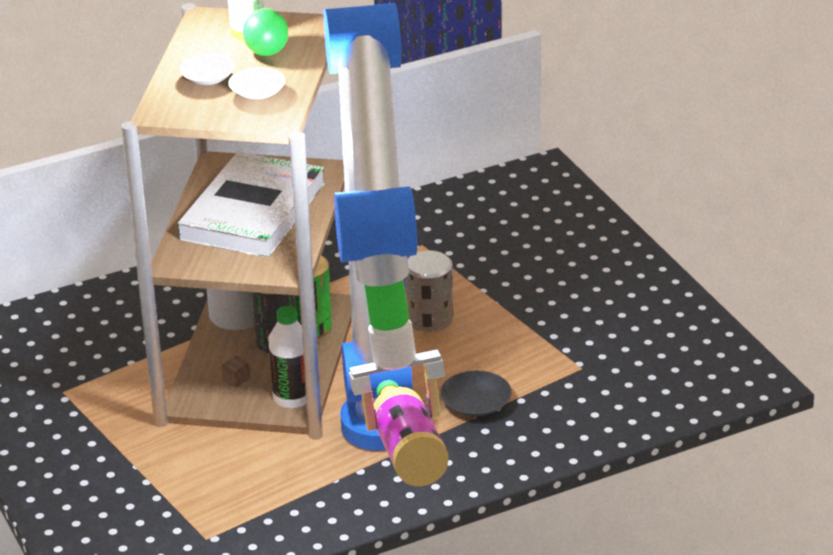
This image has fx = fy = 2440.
Estimate the distance between the camera and the block at (236, 371).
a: 1.9 m
b: 3.7 m
Answer: b
How far apart are the surface at (291, 366) and the bowl at (206, 68) in real space, point to point?
a: 0.9 m
b: 0.1 m
c: 0.2 m
d: 0.5 m
Answer: d
In this picture, how far from the camera is the surface at (186, 391)?
a: 8.3 m
b: 3.7 m
c: 5.5 m
d: 2.5 m
Answer: b
